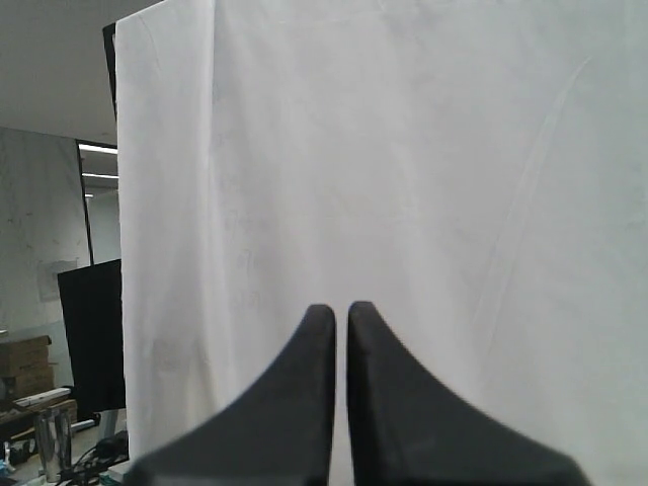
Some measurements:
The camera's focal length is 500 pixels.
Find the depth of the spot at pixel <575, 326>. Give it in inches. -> ~10.7 in
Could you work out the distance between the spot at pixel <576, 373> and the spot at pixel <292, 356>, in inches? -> ~9.4 in
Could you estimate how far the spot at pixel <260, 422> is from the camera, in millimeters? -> ~67 mm
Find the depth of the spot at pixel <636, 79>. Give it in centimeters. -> ~26.7 cm
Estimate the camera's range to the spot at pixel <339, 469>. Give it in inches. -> ~7.7 in
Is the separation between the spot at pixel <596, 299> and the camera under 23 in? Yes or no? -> Yes
